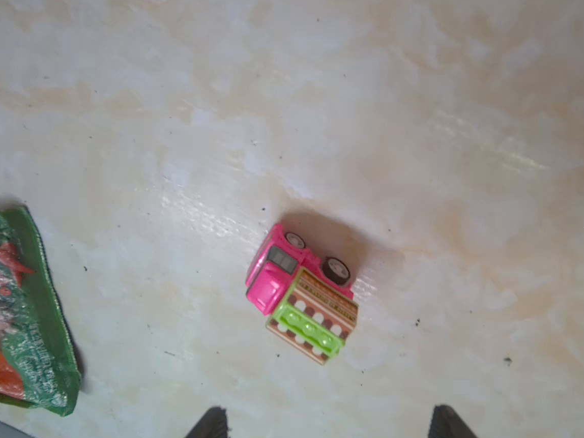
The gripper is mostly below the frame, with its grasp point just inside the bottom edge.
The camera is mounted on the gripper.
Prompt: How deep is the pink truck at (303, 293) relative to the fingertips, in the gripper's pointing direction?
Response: 4.5 centimeters.

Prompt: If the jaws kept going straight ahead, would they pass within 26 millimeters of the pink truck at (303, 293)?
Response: Yes.

